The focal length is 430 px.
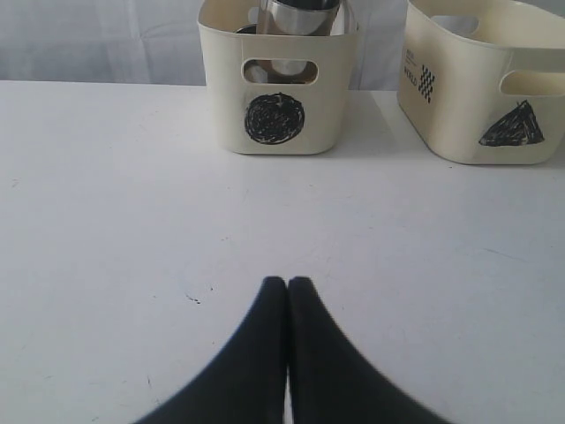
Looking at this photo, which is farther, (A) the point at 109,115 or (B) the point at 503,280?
(A) the point at 109,115

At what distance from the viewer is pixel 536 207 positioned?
454 millimetres

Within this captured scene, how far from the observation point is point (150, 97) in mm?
649

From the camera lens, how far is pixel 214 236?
393mm

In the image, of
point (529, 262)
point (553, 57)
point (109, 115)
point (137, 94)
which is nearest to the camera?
point (529, 262)

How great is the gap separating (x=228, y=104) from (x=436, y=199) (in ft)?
0.800

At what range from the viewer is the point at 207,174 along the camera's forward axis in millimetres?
481

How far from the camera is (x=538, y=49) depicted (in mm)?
417

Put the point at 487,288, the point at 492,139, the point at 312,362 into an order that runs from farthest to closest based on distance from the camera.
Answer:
the point at 492,139 > the point at 487,288 > the point at 312,362

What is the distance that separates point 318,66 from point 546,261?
27.7 centimetres

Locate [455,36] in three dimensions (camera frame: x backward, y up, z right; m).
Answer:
(-0.448, 0.159, 0.179)

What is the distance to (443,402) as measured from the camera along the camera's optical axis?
0.888ft

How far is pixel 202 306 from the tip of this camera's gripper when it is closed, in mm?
221

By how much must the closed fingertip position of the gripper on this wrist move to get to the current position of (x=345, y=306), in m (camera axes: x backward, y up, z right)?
(-0.211, -0.055, 0.047)

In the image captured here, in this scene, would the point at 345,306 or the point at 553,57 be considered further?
the point at 553,57

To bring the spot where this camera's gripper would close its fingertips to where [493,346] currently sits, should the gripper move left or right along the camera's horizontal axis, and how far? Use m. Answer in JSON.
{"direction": "right", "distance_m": 0.146}

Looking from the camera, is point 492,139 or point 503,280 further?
point 492,139

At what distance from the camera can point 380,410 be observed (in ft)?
0.203

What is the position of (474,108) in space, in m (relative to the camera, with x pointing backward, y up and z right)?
(-0.464, 0.089, 0.205)

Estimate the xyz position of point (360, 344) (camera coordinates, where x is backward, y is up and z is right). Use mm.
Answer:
(-302, -105, 55)

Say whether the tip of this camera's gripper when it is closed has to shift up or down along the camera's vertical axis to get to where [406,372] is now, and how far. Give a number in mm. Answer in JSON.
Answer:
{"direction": "down", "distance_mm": 86}

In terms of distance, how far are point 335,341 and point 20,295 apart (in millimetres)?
323

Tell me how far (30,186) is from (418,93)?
0.462 m

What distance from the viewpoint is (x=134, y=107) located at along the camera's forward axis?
0.619 meters

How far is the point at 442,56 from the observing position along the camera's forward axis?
0.478m

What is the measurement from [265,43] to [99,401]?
329 mm

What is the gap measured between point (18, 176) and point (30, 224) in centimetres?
9.6
